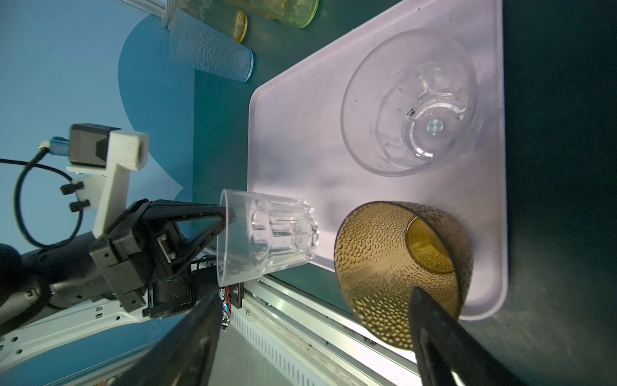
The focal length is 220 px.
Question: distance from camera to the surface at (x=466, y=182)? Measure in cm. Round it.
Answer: about 18 cm

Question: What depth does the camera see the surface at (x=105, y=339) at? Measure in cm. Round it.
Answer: about 61 cm

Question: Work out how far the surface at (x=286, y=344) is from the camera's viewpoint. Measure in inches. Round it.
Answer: about 13 in

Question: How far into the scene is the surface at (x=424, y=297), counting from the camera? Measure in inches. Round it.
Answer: about 3 in

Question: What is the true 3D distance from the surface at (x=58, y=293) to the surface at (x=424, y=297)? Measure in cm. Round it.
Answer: about 28 cm

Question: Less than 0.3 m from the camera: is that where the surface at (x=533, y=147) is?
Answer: yes

